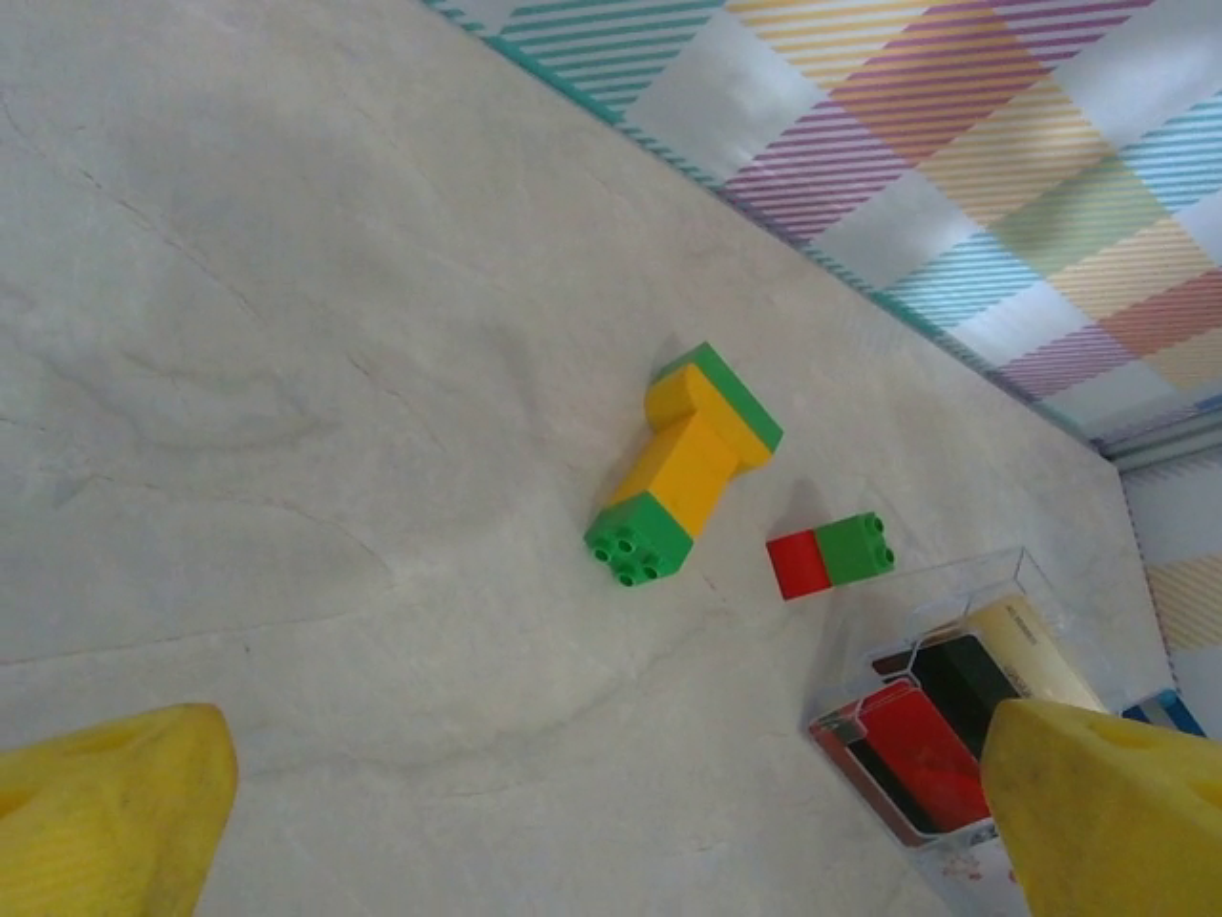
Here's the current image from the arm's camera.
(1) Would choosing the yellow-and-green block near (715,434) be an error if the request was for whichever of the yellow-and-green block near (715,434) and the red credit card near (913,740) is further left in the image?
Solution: No
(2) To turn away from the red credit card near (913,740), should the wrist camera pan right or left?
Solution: Left
